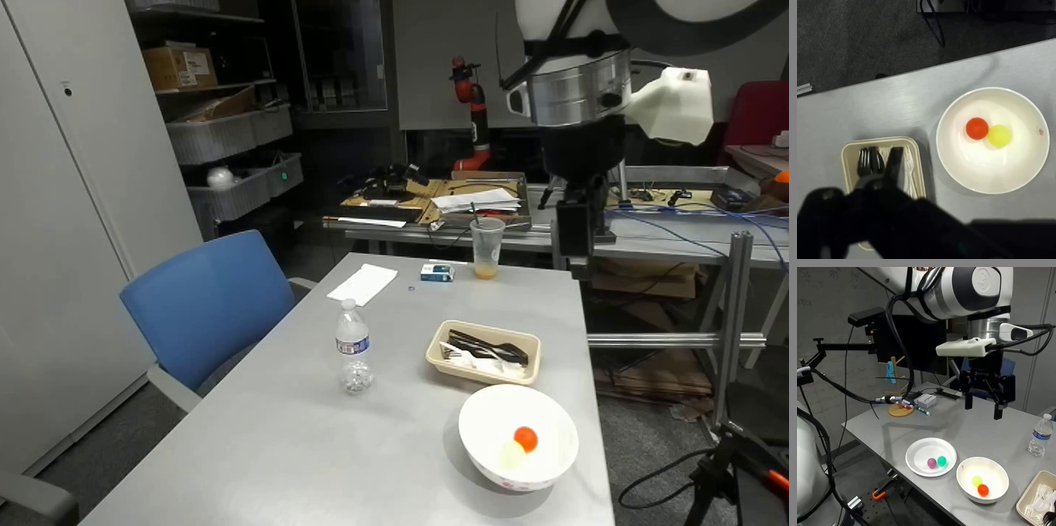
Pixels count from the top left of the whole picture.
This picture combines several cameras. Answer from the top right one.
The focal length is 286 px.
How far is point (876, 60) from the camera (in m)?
1.381
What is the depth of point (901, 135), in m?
0.569
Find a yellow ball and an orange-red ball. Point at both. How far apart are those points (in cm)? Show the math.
Yellow ball: pixel (1001, 136), depth: about 48.9 cm
Orange-red ball: pixel (977, 128), depth: about 49.4 cm
Difference across the image: about 4.2 cm
Depth difference = 49.4 - 48.9 = 0.5 cm
Total distance = sqrt(difference across the image^2 + depth difference^2) = sqrt(4.2^2 + 0.5^2) = 4.2 cm
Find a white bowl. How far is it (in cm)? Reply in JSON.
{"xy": [993, 177], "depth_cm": 50.4}
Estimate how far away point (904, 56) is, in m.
1.351
